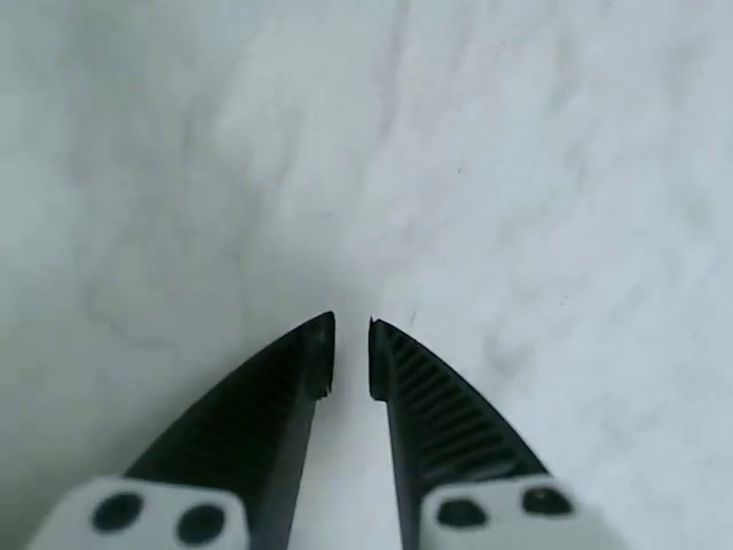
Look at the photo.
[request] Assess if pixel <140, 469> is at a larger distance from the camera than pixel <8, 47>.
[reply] no
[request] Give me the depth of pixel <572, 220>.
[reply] I'd say 14.6 cm.
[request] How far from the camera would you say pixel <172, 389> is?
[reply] Looks like 14.3 cm.
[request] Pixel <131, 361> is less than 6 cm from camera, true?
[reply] no
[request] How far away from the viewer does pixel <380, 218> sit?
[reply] Estimated at 14.5 cm.
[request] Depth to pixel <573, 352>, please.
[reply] Roughly 14.3 cm from the viewpoint.
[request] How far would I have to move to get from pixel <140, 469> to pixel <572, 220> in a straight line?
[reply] About 12.2 cm, straight-line.
